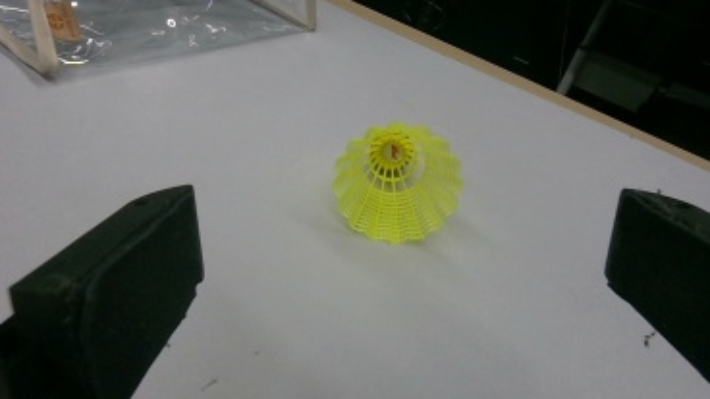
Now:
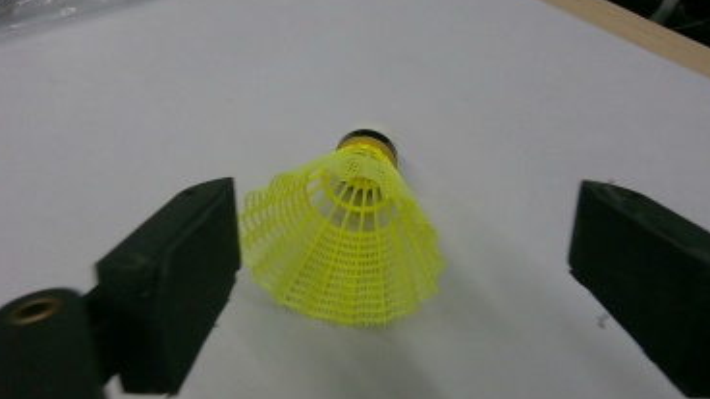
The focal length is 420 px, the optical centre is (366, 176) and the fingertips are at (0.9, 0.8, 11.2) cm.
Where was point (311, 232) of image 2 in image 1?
[365, 189]
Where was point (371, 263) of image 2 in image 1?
[405, 208]
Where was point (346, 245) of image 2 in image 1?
[386, 200]
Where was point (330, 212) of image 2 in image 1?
[373, 180]
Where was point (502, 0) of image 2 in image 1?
[455, 69]
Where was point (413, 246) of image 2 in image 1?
[437, 188]
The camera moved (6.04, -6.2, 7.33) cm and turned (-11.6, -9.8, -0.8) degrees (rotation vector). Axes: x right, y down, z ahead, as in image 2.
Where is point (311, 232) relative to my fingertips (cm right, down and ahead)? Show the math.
In image 1: (365, 189)
Lens distortion: small
With the camera's turn undone = (365, 189) rotated by (11.6, 9.8, 0.8) degrees = (439, 103)
Parallax in y = 103 − 232 = -129 px
Pixels from centre = 103 − 176 = -73 px
Depth = (focal length × move down − pixels from centre × move ahead) / parallax = (420 × (-6.2) − (-73) × 7.33) / (-129) = (-2604 − (-535.09)) / (-129) = -2068.91 / (-129) = 16.0 cm
Right of the camera = (x − centre x) × depth / focal length = (311 − 366) × 16.0 / 420 = -2.1 cm
Down from the camera = (y − centre y) × depth / focal length = (232 − 176) × 16.0 / 420 = 2.1 cm
From the fingertips = (right, down, depth) − fingertips = (-2.1, 2.1, 16.0) − (0.9, 0.8, 11.2) = (-3.0, 1.3, 4.8) cm
Between the fingers? no
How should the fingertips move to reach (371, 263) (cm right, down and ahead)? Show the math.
In image 1: (405, 208)
Lens distortion: small
With the camera's turn undone = (405, 208) rotated by (11.6, 9.8, 0.8) degrees = (480, 123)
Parallax in y = 123 − 263 = -140 px
Pixels from centre = 123 − 176 = -53 px
Depth = (focal length × move down − pixels from centre × move ahead) / parallax = (420 × (-6.2) − (-53) × 7.33) / (-140) = (-2604 − (-388.49)) / (-140) = -2215.51 / (-140) = 15.8 cm
Right of the camera = (x − centre x) × depth / focal length = (371 − 366) × 15.8 / 420 = 0.2 cm
Down from the camera = (y − centre y) × depth / focal length = (263 − 176) × 15.8 / 420 = 3.3 cm
From the fingertips = (right, down, depth) − fingertips = (0.2, 3.3, 15.8) − (0.9, 0.8, 11.2) = (-0.7, 2.5, 4.6) cm
Between the fingers? no
